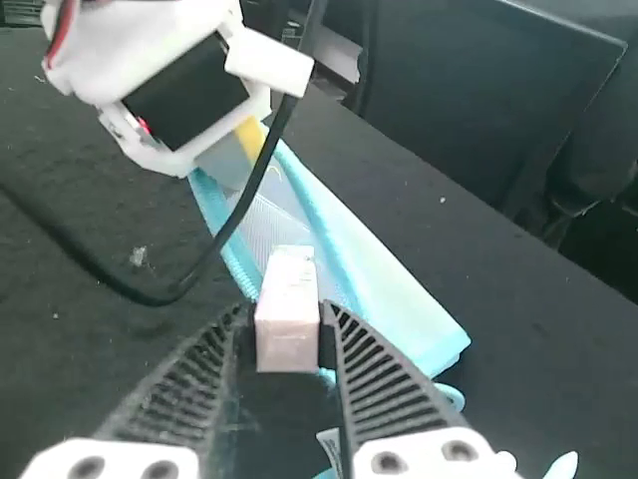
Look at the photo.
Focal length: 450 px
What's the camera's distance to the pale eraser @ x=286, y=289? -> The distance between the lens and the pale eraser @ x=286, y=289 is 14.0 centimeters.
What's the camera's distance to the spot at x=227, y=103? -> The distance between the lens and the spot at x=227, y=103 is 13.3 centimeters.
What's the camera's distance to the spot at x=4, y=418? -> The distance between the lens and the spot at x=4, y=418 is 19.6 centimeters.
